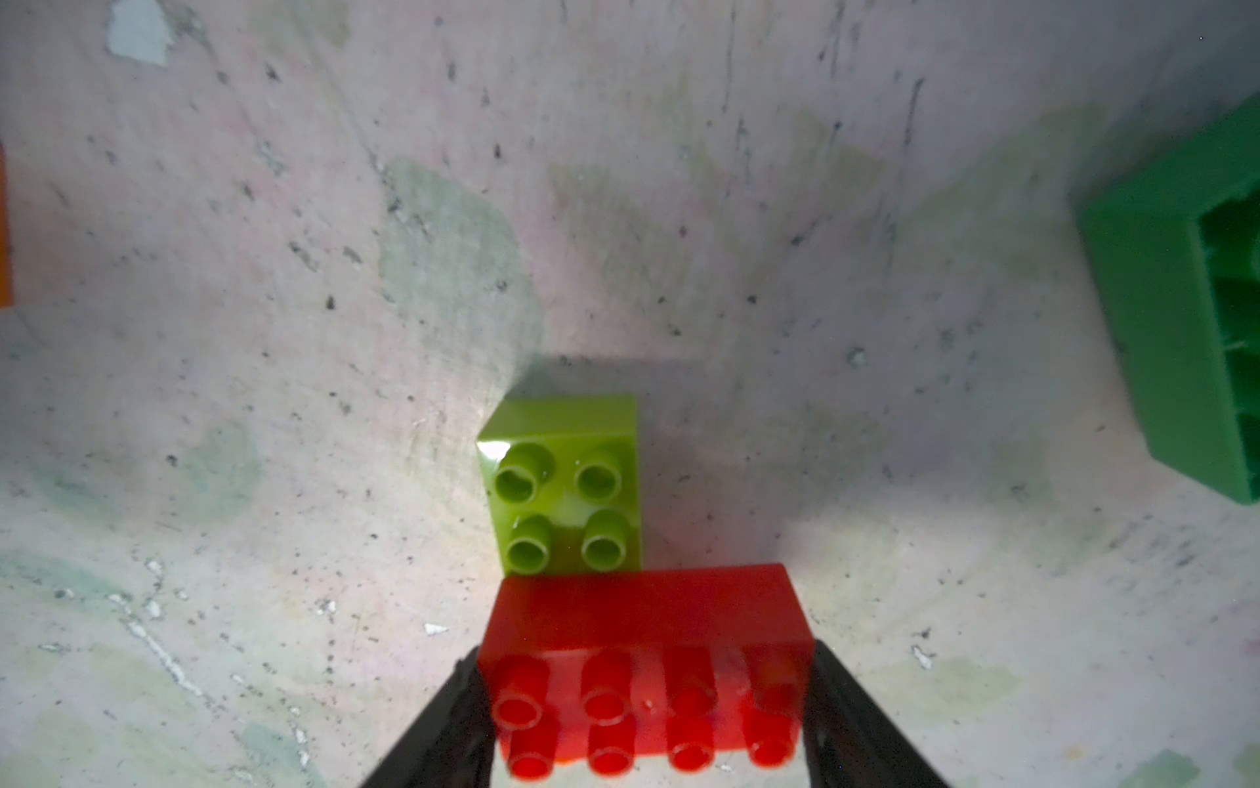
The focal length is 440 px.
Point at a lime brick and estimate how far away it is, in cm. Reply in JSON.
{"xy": [566, 477], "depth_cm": 8.4}
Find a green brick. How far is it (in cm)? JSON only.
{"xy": [1159, 306], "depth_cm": 8.3}
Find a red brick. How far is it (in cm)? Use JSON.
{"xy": [648, 607], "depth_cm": 8.5}
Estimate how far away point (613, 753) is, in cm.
8.5
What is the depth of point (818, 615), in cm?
13.0
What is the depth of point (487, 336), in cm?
9.9
